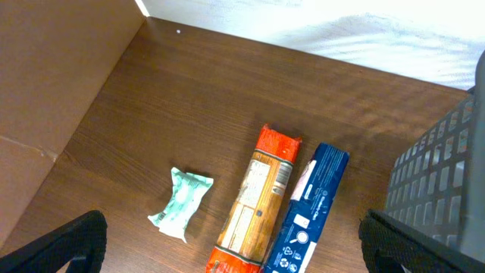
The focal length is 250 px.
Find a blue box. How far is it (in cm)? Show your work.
Pixel: (289, 256)
Edges: (289, 205), (325, 220)
Apparent span = √((325 − 289)² + (220 − 205)²) = 39 px
Physical span ≈ 6.0 cm
Distance = focal length × physical span / apparent span = 250 × 6.0 / 39 = 38.5 cm
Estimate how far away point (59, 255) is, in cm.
6.9
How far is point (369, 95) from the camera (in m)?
0.521
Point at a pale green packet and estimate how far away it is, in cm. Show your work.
Pixel: (192, 184)
Edges: (165, 233), (192, 173)
Apparent span = √((192 − 165)² + (233 − 173)²) = 66 px
Physical span ≈ 11.5 cm
Distance = focal length × physical span / apparent span = 250 × 11.5 / 66 = 43.6 cm
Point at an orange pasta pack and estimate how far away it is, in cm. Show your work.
Pixel: (239, 249)
Edges: (237, 198), (276, 214)
Apparent span = √((276 − 237)² + (214 − 198)²) = 42 px
Physical span ≈ 7.4 cm
Distance = focal length × physical span / apparent span = 250 × 7.4 / 42 = 44.0 cm
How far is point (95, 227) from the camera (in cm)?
8.6
